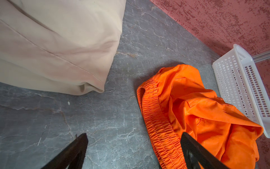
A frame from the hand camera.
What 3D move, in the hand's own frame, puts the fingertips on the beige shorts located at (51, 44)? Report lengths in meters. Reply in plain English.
To get to the beige shorts located at (51, 44): 0.120 metres to the left, 0.074 metres up and 0.089 metres forward.

